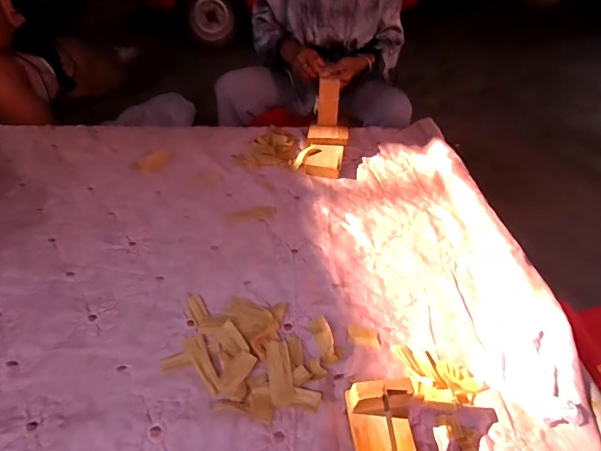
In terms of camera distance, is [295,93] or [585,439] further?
[295,93]

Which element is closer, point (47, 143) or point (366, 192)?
point (366, 192)

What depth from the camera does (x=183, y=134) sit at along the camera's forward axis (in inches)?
34.55

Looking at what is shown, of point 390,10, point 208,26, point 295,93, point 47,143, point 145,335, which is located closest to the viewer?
point 145,335

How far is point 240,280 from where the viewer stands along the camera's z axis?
57.9 cm

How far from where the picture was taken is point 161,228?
66.0 centimetres

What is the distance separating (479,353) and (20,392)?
0.562 m

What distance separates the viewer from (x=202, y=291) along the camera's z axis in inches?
22.11

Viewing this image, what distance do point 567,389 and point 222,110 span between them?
3.293ft

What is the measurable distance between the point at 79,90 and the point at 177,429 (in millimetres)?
1736

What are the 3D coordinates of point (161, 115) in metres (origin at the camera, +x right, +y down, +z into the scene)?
(-0.513, -0.406, 1.418)

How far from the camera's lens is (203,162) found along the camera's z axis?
799 mm

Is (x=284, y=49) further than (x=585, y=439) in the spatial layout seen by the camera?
Yes

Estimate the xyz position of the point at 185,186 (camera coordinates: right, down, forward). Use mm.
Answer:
(-223, -76, 747)

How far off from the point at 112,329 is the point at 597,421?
0.589m

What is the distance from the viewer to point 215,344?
1.621 feet

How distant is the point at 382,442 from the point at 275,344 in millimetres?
162

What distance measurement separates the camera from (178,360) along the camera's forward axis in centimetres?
48.0

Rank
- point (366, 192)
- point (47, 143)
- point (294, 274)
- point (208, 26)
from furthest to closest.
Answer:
point (208, 26) → point (47, 143) → point (366, 192) → point (294, 274)

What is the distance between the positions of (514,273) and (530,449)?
247mm

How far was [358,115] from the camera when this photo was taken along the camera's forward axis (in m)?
1.137

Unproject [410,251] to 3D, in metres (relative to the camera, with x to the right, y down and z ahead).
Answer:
(0.182, 0.043, 0.635)

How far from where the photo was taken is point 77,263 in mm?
595
